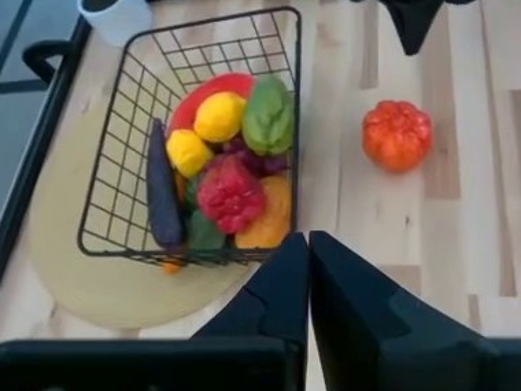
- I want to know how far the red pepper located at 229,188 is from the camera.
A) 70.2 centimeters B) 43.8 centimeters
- B
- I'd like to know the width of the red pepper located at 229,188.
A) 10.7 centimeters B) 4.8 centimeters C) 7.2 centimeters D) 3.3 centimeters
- C
